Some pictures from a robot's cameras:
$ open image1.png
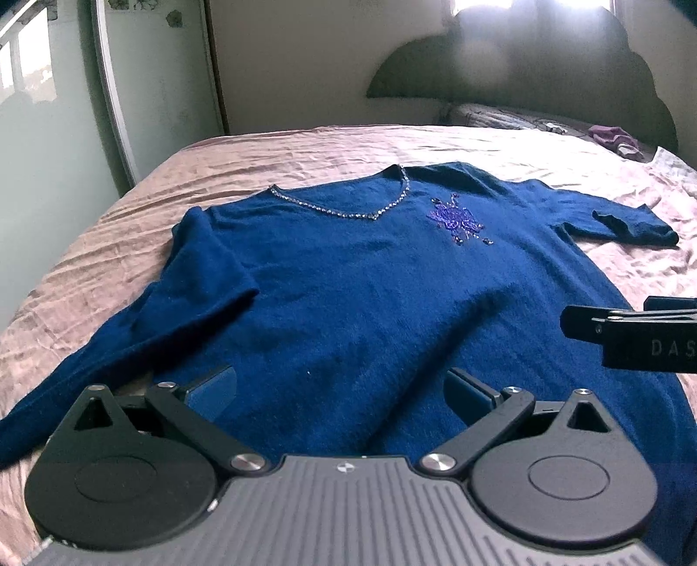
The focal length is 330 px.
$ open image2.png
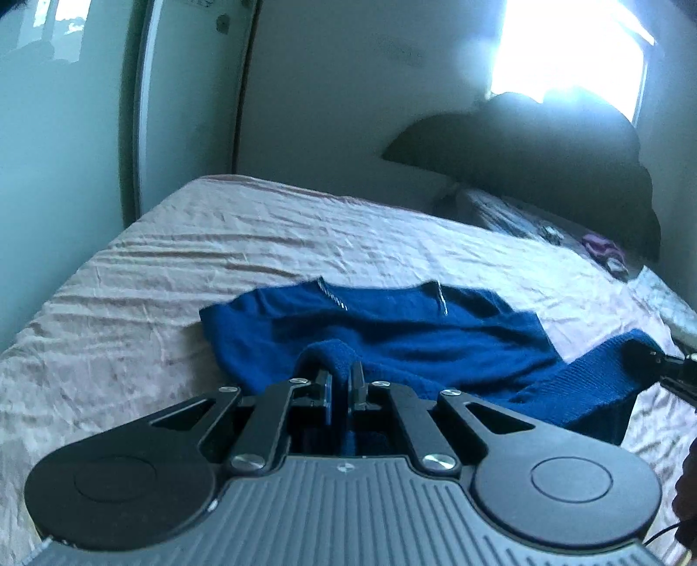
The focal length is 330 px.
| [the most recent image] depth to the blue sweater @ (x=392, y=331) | 37 centimeters. |
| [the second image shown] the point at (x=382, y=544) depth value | 4 centimeters. |
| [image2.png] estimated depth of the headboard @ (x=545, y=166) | 140 centimeters. |
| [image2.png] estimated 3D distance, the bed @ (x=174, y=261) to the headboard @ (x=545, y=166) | 177 centimeters. |
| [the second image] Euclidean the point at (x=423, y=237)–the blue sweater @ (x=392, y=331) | 37 centimeters. |
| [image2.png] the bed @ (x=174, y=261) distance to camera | 42 centimeters. |
